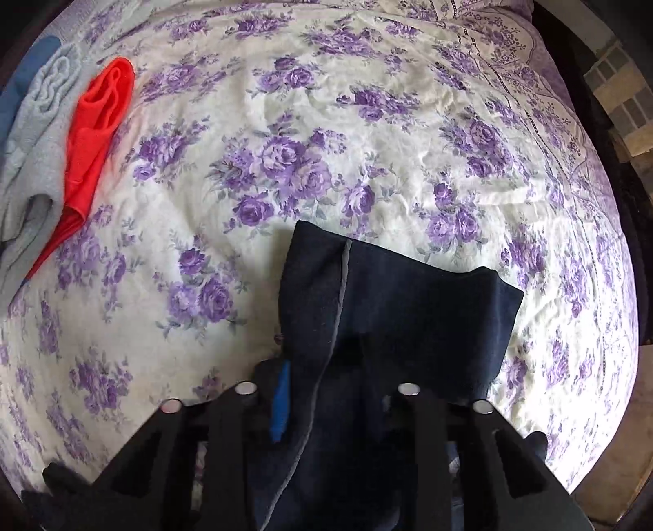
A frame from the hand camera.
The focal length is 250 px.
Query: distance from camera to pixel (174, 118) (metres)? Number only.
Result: 0.13
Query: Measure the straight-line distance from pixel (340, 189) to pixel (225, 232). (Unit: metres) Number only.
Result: 0.06
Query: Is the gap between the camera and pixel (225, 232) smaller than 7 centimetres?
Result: No
